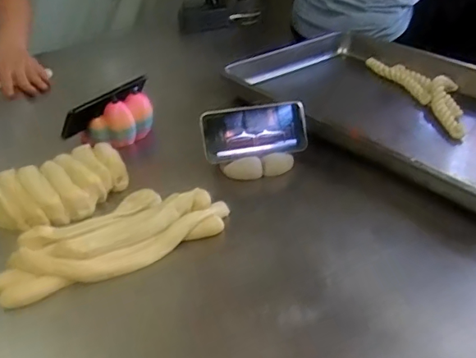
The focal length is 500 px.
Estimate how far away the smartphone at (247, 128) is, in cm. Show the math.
Opposite edges: (202, 140), (306, 125)
Actual size parallel to the image plane ≈ 15.2 cm
Apparent size = √((306 − 202)² + (140 − 125)²) = 105 px
Distance from the camera = focal length × actual size ÷ apparent size = 500 × 15.2 ÷ 105 = 72.4 cm
